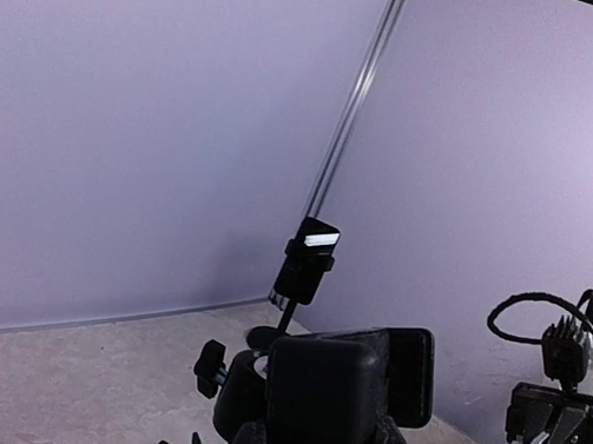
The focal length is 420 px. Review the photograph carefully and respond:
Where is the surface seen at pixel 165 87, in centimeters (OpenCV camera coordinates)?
(-20.4, -20.8, 60.4)

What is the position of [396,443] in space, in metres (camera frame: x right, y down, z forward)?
(0.021, 0.046, 0.077)

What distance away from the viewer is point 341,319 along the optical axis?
3.201 ft

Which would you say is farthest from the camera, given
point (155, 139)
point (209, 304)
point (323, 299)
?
point (323, 299)

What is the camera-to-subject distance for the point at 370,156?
95.3 centimetres

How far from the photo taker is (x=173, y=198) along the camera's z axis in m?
0.706

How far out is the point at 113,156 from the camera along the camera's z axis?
58.7cm

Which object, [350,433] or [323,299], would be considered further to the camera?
[323,299]

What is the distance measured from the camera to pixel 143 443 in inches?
17.41

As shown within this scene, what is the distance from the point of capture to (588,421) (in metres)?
0.252

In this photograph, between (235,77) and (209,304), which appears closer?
(235,77)

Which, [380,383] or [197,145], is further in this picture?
[197,145]

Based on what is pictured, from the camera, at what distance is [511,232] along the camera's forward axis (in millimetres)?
757

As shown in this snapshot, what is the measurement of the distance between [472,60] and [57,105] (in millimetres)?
803

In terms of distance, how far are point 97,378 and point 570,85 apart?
0.986 m

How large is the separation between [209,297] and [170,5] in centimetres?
58.4

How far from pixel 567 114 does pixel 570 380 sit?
635 millimetres

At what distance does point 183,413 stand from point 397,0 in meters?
0.983

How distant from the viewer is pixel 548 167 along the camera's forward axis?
714 millimetres

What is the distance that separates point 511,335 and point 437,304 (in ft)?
0.563

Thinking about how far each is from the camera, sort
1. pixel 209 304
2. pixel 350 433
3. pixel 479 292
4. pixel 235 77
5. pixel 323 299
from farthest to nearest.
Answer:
1. pixel 323 299
2. pixel 209 304
3. pixel 479 292
4. pixel 235 77
5. pixel 350 433

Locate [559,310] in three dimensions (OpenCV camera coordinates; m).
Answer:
(0.511, 0.171, 0.688)

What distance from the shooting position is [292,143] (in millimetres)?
883
